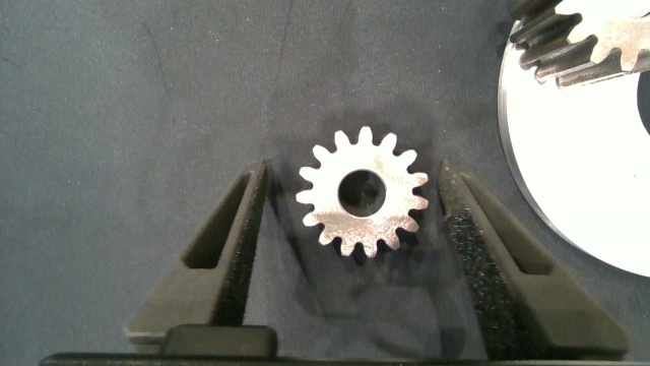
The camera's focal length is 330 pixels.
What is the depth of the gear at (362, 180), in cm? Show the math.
Actual size ≈ 3.7 cm
Opposite edges: (362, 128), (362, 243)
Size in the image = 243 − 128 = 115 px
Distance from the camera = focal length × actual size ÷ size in the image = 330 × 3.7 ÷ 115 = 10.6 cm
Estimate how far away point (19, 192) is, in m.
0.140
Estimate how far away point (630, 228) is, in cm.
11.6
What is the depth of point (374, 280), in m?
0.135
